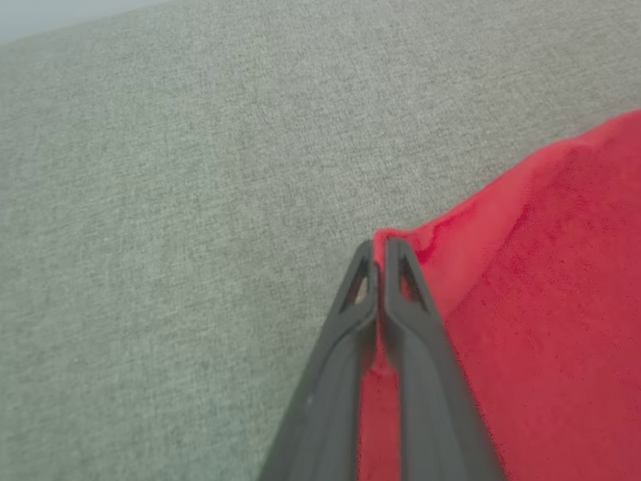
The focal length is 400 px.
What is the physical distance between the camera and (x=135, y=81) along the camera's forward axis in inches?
7.19

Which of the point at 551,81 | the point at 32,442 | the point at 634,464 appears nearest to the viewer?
the point at 634,464

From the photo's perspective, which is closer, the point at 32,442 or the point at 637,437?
the point at 637,437

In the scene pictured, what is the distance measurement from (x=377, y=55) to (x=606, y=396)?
15.1 centimetres

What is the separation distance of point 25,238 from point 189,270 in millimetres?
66

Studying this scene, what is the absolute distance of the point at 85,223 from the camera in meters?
0.155

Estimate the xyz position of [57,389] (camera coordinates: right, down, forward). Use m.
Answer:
(-0.081, 0.046, 0.132)

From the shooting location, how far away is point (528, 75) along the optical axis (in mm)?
152

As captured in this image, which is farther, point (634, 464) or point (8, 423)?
point (8, 423)

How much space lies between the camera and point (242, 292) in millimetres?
134

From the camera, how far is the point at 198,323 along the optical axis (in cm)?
13.2

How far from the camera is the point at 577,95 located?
0.145 meters

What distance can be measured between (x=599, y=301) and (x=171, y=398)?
5.29 inches

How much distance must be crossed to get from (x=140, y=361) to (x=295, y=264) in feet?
0.184

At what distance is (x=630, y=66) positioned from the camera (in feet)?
0.484

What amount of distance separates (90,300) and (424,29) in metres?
0.169

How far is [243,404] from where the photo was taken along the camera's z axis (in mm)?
121

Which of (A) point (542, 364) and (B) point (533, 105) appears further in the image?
(B) point (533, 105)

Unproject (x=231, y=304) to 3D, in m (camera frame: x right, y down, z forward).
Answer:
(-0.028, 0.020, 0.133)

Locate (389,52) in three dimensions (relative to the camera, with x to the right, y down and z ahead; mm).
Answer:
(29, -81, 168)

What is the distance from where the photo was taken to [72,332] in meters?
0.139

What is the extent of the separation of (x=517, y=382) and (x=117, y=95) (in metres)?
0.190

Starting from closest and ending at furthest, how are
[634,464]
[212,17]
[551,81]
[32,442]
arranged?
1. [634,464]
2. [32,442]
3. [551,81]
4. [212,17]
